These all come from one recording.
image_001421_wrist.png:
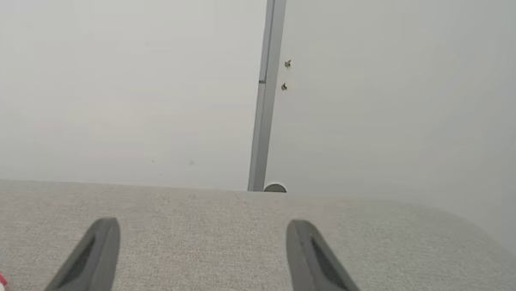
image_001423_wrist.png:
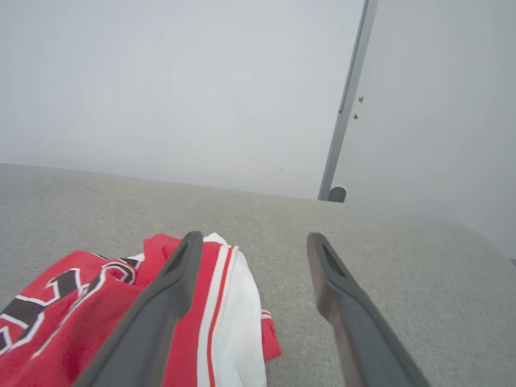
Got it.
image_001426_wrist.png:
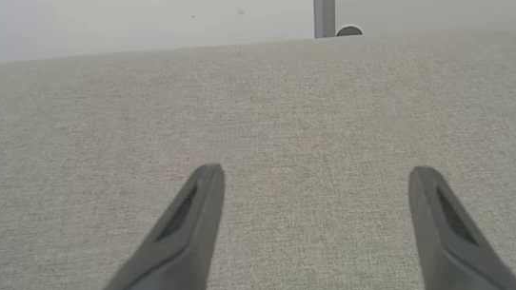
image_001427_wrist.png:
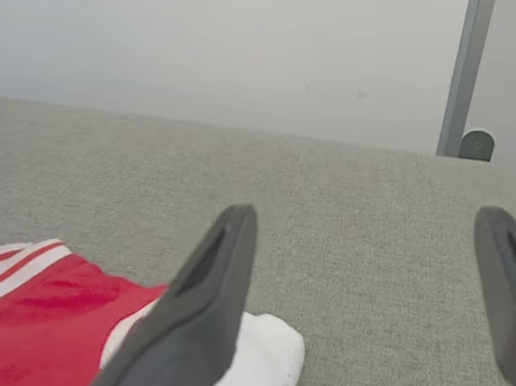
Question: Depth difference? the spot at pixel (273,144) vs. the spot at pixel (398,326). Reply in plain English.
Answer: The difference in camera distance, the spot at pixel (273,144) minus the spot at pixel (398,326), is 14.0 cm.

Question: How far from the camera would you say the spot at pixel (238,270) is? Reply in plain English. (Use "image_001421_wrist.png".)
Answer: The spot at pixel (238,270) has a depth from the camera of 34.9 cm.

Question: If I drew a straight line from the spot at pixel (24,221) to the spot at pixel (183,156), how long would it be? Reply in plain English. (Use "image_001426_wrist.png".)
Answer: The Euclidean distance from the spot at pixel (24,221) to the spot at pixel (183,156) measures 9.0 cm.

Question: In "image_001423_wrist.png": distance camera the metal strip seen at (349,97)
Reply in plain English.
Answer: The camera is separated from the metal strip seen at (349,97) by 53.6 cm.

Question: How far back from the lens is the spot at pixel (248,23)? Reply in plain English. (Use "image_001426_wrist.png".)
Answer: The estimated depth of the spot at pixel (248,23) from the camera is 64.0 cm.

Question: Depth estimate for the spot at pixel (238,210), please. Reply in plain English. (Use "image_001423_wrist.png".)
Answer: Relative to the camera, the spot at pixel (238,210) sits at a depth of 38.5 cm.

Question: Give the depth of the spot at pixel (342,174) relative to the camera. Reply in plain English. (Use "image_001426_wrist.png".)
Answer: Relative to the camera, the spot at pixel (342,174) sits at a depth of 27.7 cm.

